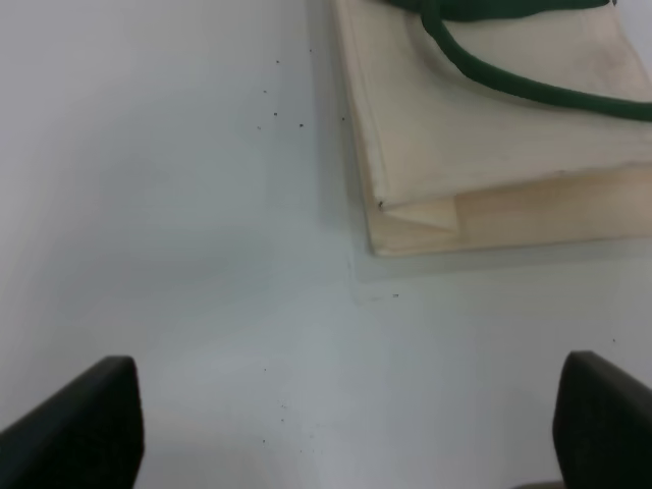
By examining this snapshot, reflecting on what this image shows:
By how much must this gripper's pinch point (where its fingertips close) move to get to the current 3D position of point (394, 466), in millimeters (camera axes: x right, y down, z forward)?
(30, 85, 206)

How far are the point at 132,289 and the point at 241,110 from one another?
0.540ft

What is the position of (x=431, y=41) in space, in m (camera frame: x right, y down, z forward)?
(0.068, -0.140, 0.421)

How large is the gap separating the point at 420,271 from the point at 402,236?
2.7 cm

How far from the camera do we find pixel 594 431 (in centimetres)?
9.7

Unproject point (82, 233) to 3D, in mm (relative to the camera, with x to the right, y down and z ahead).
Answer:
(-165, -10, 411)

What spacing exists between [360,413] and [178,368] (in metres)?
0.108

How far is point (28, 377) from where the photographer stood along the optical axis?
35.7 centimetres

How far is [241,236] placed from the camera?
1.343 ft

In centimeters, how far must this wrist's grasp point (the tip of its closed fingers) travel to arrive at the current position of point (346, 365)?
24.0

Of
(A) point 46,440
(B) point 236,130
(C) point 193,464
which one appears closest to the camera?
(A) point 46,440

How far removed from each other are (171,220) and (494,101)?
0.737 feet

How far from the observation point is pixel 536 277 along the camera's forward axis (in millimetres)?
395

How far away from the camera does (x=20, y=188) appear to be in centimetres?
43.2

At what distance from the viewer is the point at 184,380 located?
355mm

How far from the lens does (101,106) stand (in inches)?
18.64

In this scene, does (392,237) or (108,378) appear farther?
(392,237)

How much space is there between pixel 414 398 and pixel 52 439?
0.918 feet

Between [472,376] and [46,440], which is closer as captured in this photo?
[46,440]

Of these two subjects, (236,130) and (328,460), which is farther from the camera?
(236,130)

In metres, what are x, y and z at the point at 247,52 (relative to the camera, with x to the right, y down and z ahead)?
(-0.069, -0.159, 0.505)

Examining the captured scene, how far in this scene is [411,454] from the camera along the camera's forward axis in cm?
33.2

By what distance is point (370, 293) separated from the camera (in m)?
0.387

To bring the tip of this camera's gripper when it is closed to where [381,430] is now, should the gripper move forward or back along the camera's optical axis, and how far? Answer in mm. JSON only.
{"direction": "forward", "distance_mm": 216}

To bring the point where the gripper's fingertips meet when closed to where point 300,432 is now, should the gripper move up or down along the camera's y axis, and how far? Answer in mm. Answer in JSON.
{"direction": "down", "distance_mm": 70}

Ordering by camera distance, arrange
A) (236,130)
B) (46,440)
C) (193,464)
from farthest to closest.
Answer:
(236,130), (193,464), (46,440)

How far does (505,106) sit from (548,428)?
1.018ft
